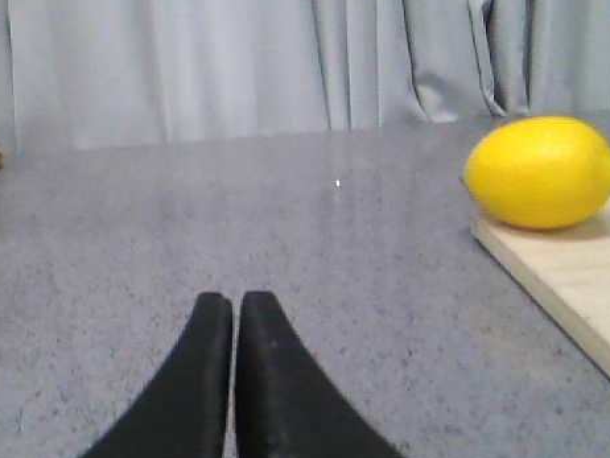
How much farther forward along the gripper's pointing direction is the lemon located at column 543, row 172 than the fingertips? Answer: Approximately 24.7 centimetres
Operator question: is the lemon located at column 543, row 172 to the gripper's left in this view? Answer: No
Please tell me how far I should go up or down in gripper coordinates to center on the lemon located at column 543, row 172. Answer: Down: 7.0 centimetres
